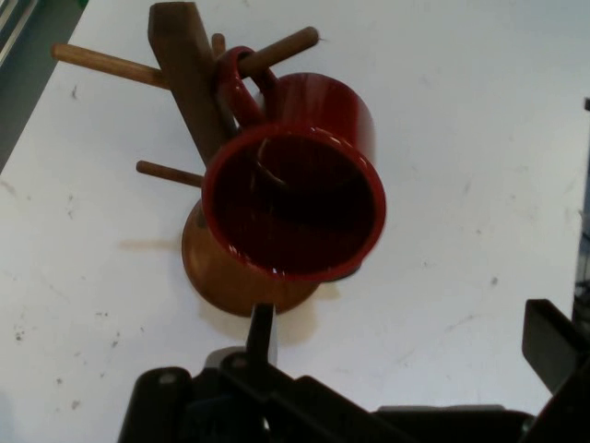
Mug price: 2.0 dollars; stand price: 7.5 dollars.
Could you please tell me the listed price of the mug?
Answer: 2.0 dollars
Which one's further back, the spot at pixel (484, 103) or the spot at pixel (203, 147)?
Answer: spot at pixel (484, 103)
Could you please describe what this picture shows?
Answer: A shiny red mug hangs from a peg on a wooden stand on a white surface, with black gripper parts visible along the bottom and right edges.
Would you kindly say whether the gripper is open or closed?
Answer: It is open.
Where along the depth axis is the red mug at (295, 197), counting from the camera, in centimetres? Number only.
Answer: 38.0
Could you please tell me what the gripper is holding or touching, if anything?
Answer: The gripper does not appear to be holding or touching anything.
